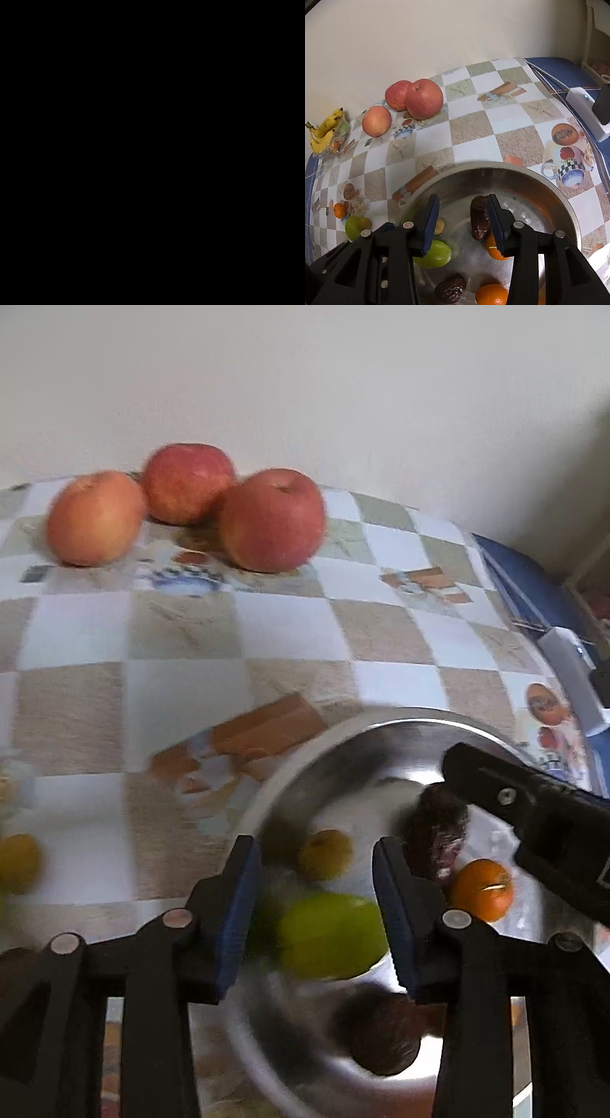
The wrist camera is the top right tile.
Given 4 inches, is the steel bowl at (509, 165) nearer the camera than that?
No
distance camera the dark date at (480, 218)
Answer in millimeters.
150 millimeters
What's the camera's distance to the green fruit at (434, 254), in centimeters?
13.6 centimeters
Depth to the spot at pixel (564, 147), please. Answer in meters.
0.174 meters
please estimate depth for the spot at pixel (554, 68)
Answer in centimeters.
27.9 centimeters
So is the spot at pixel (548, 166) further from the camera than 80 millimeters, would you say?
Yes
